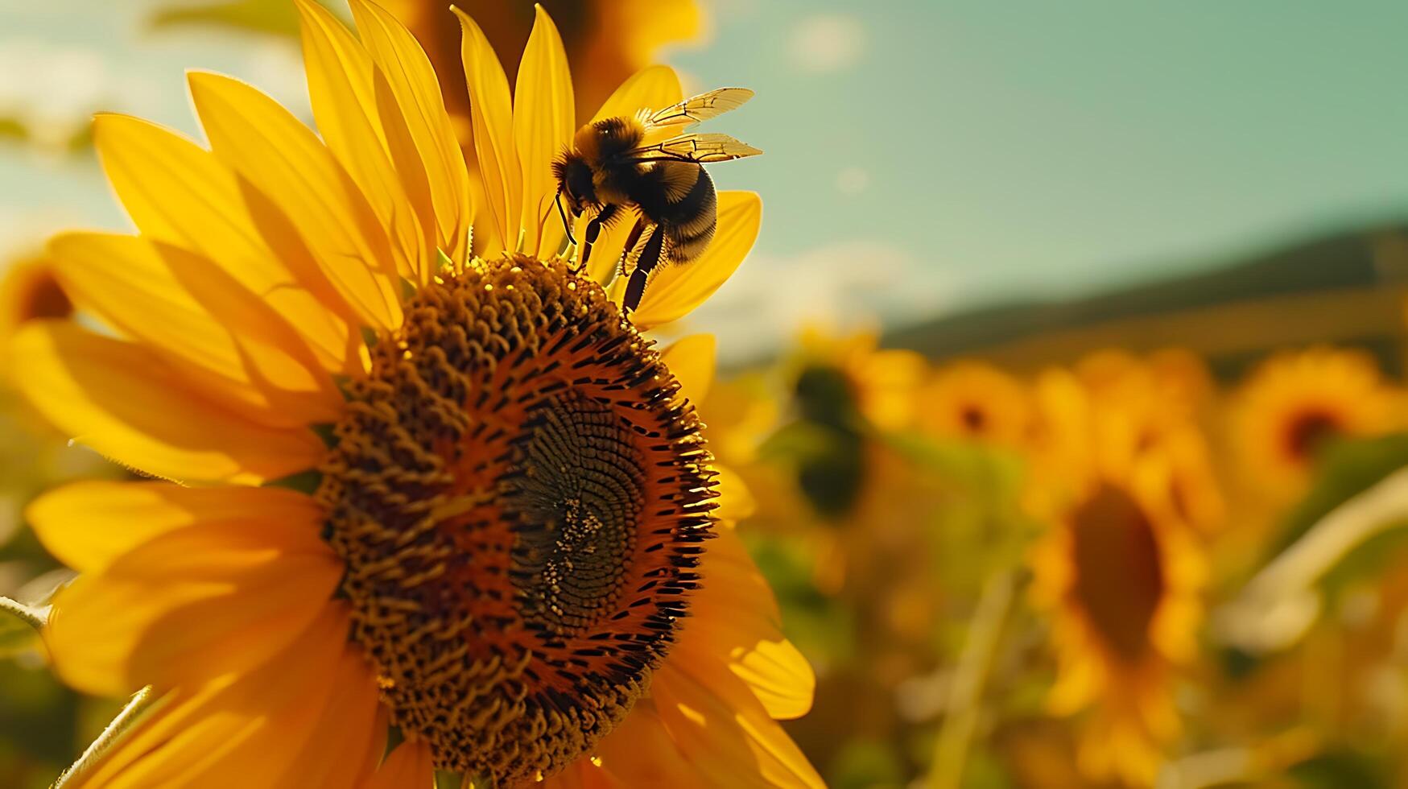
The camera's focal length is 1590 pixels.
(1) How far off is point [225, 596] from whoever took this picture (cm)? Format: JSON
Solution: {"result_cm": 12.4}
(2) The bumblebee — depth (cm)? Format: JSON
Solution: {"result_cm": 16.2}
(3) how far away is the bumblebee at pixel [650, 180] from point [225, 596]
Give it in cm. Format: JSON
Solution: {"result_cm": 6.2}
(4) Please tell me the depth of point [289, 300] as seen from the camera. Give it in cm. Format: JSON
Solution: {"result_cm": 13.2}
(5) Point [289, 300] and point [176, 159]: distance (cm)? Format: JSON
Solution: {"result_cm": 1.5}
